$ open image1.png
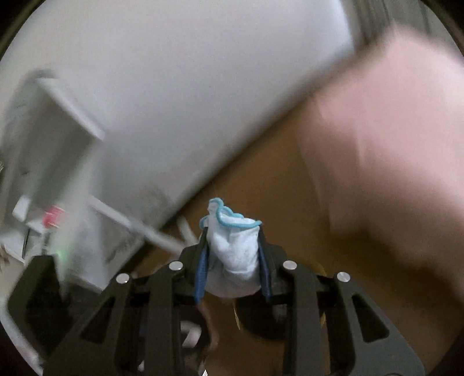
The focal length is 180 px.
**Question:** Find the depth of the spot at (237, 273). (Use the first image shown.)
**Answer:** 3.5 inches

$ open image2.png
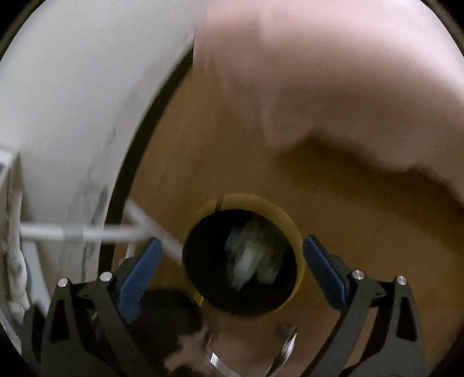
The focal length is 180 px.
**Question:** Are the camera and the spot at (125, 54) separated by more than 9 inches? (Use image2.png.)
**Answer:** yes

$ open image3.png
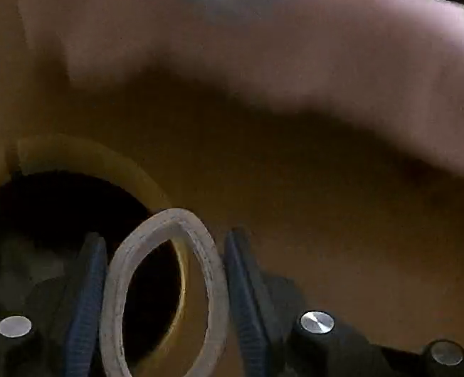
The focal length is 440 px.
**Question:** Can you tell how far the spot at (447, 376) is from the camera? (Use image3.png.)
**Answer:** 2.8 inches

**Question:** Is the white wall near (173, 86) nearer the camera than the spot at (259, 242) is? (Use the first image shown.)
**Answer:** no

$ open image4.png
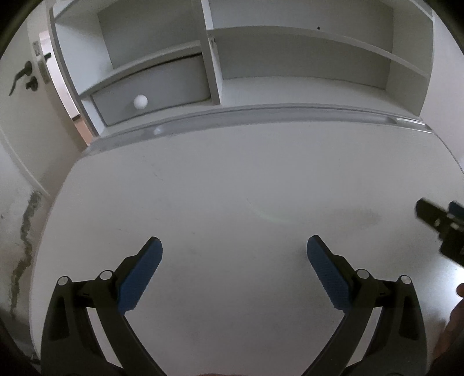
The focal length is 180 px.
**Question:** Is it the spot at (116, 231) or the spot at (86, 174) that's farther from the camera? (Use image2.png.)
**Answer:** the spot at (86, 174)

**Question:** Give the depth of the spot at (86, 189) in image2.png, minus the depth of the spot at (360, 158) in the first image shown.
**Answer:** 13.9 inches

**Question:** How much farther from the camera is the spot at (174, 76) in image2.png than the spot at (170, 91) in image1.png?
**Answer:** 4.1 inches

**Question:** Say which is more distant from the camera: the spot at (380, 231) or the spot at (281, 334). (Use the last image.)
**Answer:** the spot at (380, 231)

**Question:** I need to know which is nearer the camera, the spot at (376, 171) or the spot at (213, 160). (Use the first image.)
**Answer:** the spot at (376, 171)

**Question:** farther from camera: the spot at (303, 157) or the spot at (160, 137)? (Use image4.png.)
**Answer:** the spot at (160, 137)

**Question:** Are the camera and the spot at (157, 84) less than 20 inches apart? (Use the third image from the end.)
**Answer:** no

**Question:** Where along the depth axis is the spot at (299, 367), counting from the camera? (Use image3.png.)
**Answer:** 3.1 inches

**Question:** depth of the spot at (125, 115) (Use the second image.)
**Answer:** 26.7 inches

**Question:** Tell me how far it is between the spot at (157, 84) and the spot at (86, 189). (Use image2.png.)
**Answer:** 24.9 inches

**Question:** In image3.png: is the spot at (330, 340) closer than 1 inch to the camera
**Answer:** no

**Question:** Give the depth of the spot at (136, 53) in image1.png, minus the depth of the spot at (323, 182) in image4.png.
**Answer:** 12.5 inches

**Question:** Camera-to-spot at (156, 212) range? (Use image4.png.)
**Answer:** 5.6 inches

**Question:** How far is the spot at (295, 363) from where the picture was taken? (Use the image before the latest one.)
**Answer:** 3.2 inches

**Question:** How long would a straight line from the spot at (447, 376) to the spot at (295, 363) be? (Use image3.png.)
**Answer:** 1.2 inches

